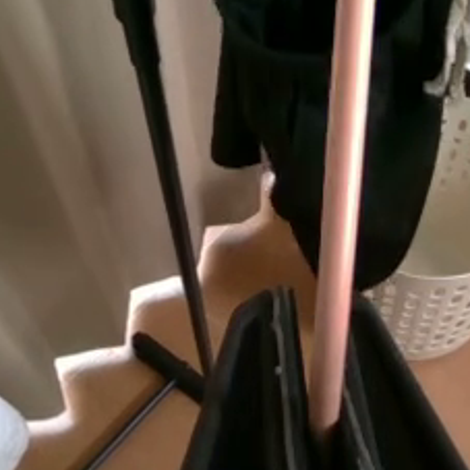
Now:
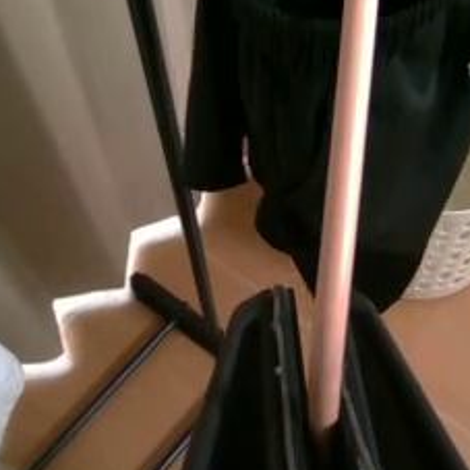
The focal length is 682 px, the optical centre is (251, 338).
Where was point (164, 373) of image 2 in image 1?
[163, 432]
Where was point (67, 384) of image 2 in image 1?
[68, 441]
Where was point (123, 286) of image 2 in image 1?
[124, 344]
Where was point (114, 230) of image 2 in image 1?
[116, 288]
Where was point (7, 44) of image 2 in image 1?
[23, 120]
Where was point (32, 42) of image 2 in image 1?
[46, 117]
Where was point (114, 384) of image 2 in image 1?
[114, 441]
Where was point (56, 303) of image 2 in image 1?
[59, 361]
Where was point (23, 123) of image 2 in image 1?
[35, 191]
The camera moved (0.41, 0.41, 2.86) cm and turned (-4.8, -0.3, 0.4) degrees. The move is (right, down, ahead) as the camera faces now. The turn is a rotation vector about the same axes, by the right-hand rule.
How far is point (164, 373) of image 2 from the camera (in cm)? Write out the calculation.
In image 1: (163, 432)
Lens distortion: small
With the camera's turn undone = (163, 432) rotated by (4.8, 0.3, -0.4) degrees = (168, 375)
Shift in x = 168 - 164 = 4 px, too small to triangulate
Depth ≈ 121.8 cm
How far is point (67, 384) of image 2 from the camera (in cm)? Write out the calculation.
In image 1: (68, 441)
Lens distortion: small
With the camera's turn undone = (68, 441) rotated by (4.8, 0.3, -0.4) degrees = (74, 384)
Shift in x = 74 - 67 = 7 px, too small to triangulate
Depth ≈ 122.1 cm
